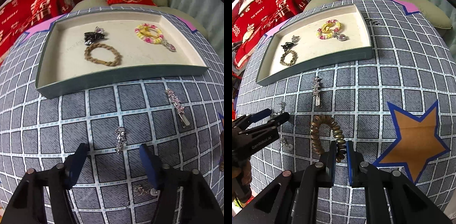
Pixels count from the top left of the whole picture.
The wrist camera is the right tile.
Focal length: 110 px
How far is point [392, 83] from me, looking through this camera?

Approximately 161 mm

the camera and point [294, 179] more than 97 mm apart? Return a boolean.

False

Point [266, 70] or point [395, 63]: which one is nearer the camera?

Point [395, 63]

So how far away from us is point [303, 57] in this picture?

Approximately 210 mm

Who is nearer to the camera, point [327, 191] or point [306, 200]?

Point [306, 200]

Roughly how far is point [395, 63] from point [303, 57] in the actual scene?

Approximately 197 mm

